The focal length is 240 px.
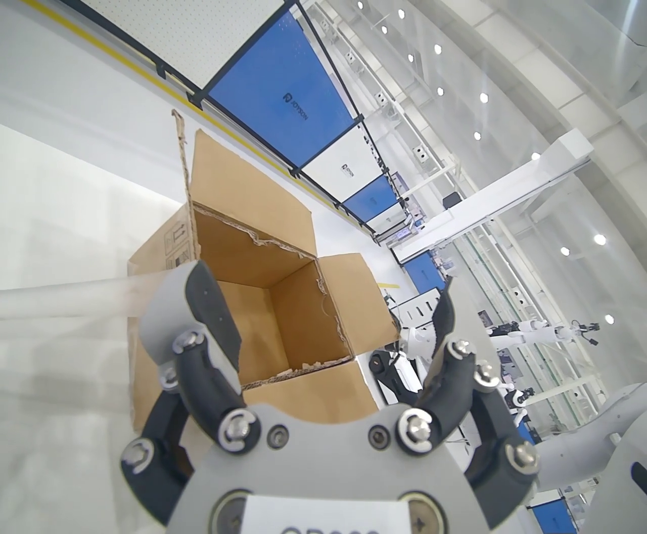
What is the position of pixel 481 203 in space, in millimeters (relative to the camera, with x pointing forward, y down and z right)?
(4953, -1331, 3238)

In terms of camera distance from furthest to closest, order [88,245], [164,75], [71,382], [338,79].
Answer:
1. [338,79]
2. [164,75]
3. [88,245]
4. [71,382]

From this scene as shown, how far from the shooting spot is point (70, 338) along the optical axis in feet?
0.864

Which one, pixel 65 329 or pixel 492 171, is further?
pixel 492 171

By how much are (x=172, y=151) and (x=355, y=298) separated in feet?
5.203

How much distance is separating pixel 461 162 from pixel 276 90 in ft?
16.977

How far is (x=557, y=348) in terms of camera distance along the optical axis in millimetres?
5202

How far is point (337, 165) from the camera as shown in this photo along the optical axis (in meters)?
3.111

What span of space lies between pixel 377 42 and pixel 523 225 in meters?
5.711

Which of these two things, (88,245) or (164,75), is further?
(164,75)

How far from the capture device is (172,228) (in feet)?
1.003

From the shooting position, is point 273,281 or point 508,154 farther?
point 508,154

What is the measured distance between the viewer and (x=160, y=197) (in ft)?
1.531

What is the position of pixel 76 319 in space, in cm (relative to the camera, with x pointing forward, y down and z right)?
(27.6, 6.3, -30.5)

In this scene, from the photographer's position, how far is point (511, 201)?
15.358ft

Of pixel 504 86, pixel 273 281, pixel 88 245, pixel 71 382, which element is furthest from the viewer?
pixel 504 86

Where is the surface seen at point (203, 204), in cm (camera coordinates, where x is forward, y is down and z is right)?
(32.1, -8.5, -16.6)

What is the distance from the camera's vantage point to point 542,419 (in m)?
5.338

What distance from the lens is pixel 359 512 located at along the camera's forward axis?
0.046 metres

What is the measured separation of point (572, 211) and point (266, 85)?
6297mm

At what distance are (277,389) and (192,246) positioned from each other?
7.40 inches

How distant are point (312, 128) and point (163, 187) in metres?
1.742

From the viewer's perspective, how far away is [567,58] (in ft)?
11.869
